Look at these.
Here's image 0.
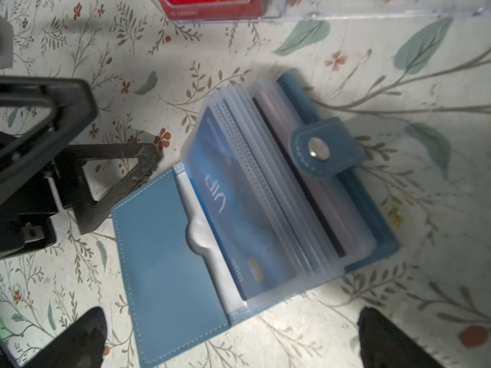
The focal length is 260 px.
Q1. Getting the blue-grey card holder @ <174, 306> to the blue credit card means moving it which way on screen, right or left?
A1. right

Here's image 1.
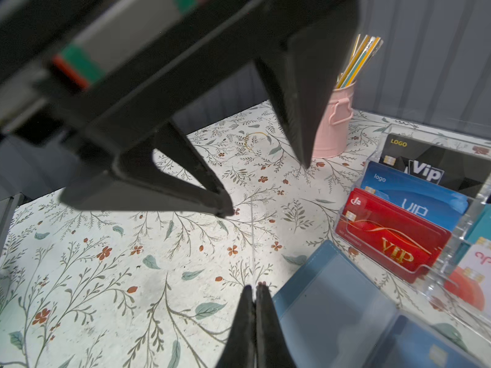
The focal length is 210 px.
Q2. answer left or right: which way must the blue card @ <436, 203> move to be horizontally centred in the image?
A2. left

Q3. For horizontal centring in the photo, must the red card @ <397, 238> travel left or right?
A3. left

